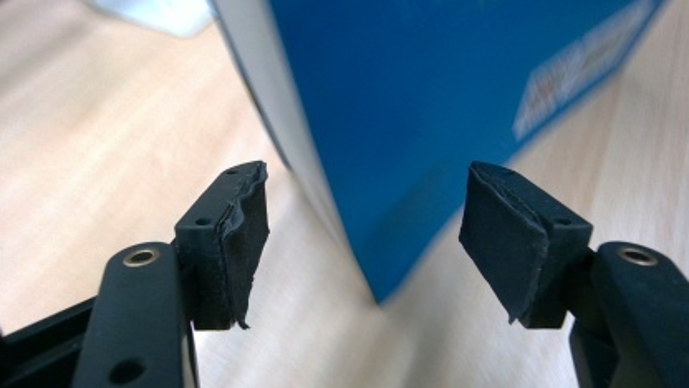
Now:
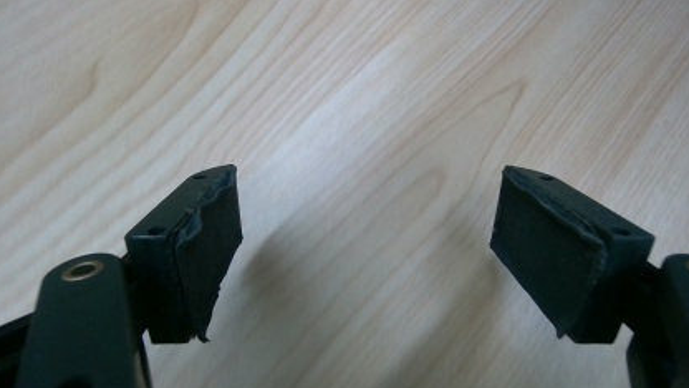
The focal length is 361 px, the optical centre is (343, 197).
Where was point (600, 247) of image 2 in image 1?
on the gripper
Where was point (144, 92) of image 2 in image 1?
out of view
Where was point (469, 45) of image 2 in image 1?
[318, 373]
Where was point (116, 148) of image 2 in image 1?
out of view
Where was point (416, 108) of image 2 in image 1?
out of view
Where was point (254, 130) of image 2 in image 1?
out of view
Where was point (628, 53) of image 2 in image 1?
[490, 346]
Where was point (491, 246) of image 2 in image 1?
on the gripper
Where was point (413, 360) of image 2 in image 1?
out of view
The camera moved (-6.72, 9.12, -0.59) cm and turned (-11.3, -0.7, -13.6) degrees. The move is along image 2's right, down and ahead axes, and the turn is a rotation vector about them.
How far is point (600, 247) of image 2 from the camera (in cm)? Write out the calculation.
Same point in image 1: it moves with the camera, so can't triangulate
Estimated depth ≈ 5.9 cm
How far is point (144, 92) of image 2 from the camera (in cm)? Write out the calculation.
Same point in image 1: out of view, so can't triangulate
Estimated depth ≈ 13.6 cm
